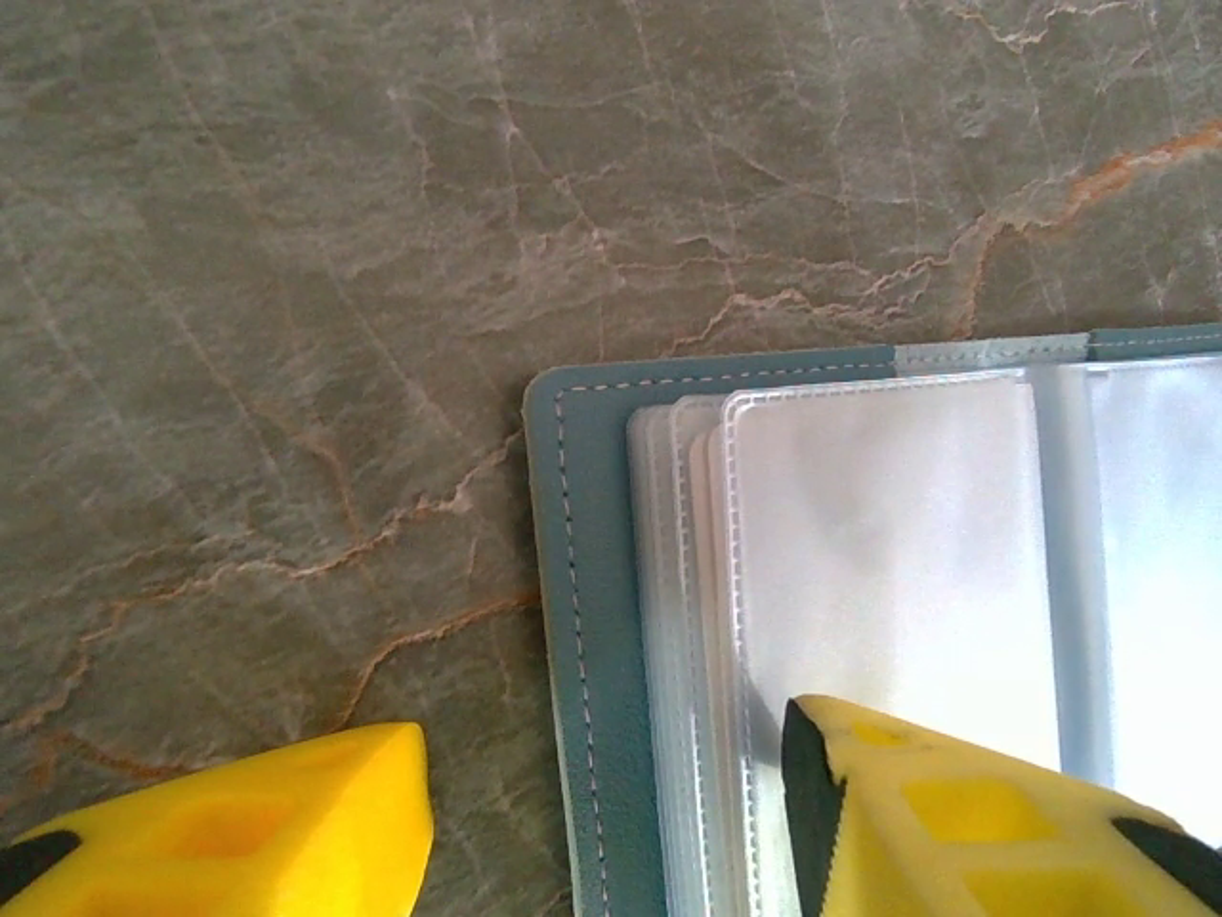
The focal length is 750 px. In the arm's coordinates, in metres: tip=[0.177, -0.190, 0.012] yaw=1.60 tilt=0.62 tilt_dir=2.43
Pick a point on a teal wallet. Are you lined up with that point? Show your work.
Teal wallet: pixel (573, 574)
Going straight down, the gripper lands at: (607, 735)
Gap right in the picture ≈ -0.004 m
Gap up in the picture ≈ 0.020 m
Picture right, in the arm's axes = (cos(yaw), sin(yaw)) = (cos(1.60), sin(1.60)) = (-0.029, 1.000)
Picture up, in the arm's axes = (-sin(yaw), cos(yaw)) = (-1.000, -0.029)
Move = gap right * picture right + gap up * picture up = -0.004 * (-0.029, 1.000) + 0.020 * (-1.000, -0.029) = (-0.020, -0.005) m
New position = tip + move = (0.177, -0.190) + (-0.020, -0.005) = (0.157, -0.195) m
Length of the move = sqrt((-0.020)^2 + (-0.005)^2) = 0.021 m
Lined up (within 0.02 m)? 0.021 >= 0.02, so no
